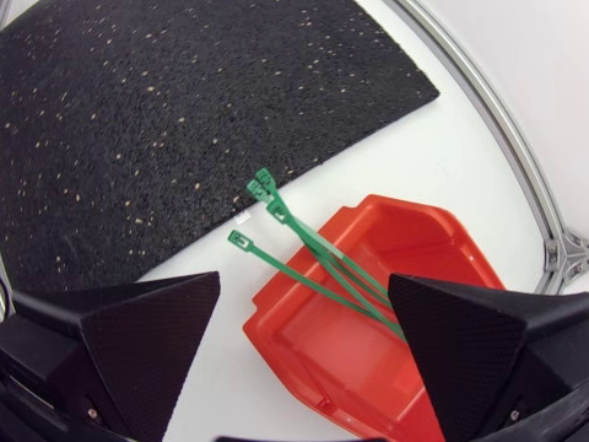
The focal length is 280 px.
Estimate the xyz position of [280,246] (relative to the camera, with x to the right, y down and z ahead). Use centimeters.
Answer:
(-1.3, 2.4, 26.1)

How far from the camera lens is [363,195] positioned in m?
0.29

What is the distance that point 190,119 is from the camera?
0.823 ft

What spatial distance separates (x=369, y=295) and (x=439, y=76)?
0.35 m

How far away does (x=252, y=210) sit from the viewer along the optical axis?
0.859ft

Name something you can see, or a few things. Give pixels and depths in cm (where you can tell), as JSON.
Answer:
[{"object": "ties", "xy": [308, 246]}, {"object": "red box", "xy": [430, 240], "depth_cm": 18.4}]

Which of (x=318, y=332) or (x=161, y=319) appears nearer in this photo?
(x=161, y=319)

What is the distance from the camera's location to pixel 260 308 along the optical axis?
0.615 ft

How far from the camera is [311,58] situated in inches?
11.42

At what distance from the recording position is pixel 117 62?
243 millimetres

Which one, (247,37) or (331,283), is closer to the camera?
(331,283)

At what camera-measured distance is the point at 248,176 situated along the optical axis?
9.97 inches

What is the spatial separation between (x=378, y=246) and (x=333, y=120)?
138 mm

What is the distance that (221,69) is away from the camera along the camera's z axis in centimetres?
26.6

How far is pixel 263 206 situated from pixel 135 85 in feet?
0.65

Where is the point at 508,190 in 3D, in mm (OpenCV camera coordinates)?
(335, -43, 342)

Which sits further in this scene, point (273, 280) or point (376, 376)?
point (376, 376)

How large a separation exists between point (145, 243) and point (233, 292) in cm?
9.2
